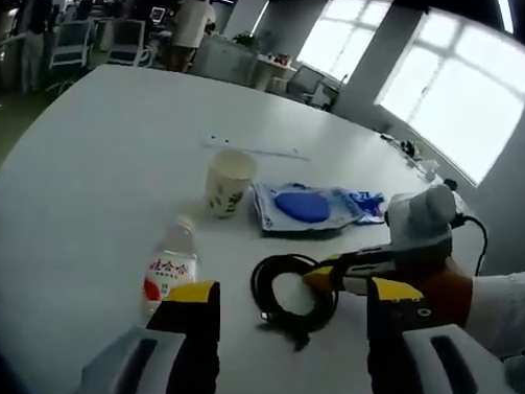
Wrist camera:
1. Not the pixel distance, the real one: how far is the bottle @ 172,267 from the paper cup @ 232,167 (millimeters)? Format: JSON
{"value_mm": 167}
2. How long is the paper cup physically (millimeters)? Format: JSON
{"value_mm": 94}
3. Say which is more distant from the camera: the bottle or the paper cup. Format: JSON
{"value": "paper cup"}
